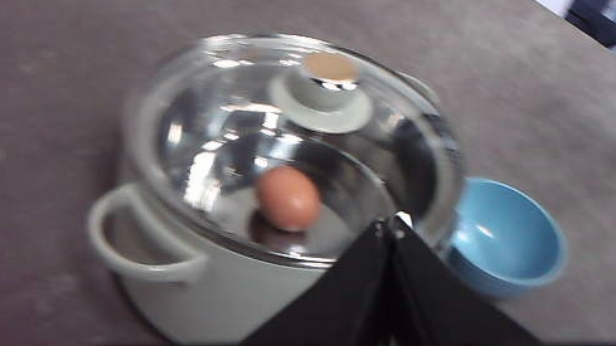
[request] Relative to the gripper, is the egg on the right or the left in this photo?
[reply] Left.
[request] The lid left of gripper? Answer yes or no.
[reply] Yes.
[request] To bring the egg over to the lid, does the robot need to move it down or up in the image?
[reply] Up.
